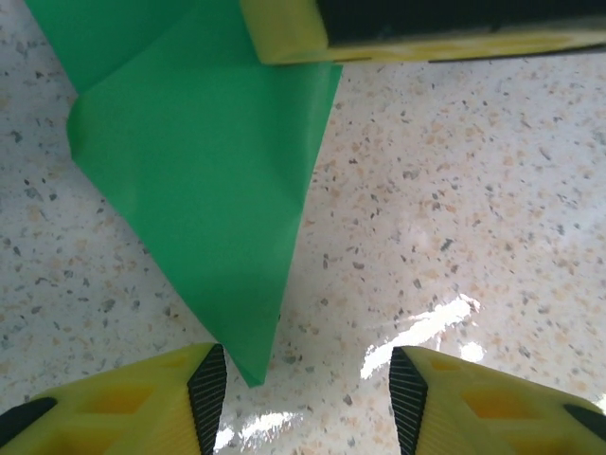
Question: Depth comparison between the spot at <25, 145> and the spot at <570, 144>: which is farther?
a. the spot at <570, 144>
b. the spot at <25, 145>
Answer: a. the spot at <570, 144>

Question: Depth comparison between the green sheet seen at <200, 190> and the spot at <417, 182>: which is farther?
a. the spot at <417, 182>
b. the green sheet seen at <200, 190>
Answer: a. the spot at <417, 182>

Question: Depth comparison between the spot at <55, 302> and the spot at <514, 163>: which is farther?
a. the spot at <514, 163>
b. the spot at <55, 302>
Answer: a. the spot at <514, 163>

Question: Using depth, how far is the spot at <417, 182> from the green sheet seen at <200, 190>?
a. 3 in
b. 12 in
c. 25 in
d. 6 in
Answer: a. 3 in

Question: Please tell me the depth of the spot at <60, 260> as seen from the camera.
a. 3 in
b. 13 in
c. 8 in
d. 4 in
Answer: d. 4 in

